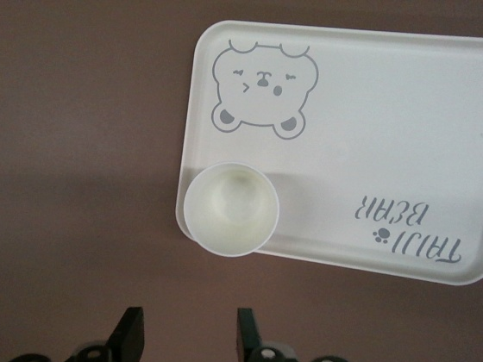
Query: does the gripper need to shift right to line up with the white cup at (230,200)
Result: yes
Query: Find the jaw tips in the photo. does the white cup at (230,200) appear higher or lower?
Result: higher
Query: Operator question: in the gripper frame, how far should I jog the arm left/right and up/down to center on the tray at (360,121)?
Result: 156 millimeters to the right, then 134 millimeters up
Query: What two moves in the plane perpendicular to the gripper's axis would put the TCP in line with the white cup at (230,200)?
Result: 32 millimeters to the right, then 56 millimeters up
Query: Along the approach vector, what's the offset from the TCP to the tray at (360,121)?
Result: ~169 millimeters
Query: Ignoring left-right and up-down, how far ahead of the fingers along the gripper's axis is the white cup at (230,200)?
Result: ~191 millimeters
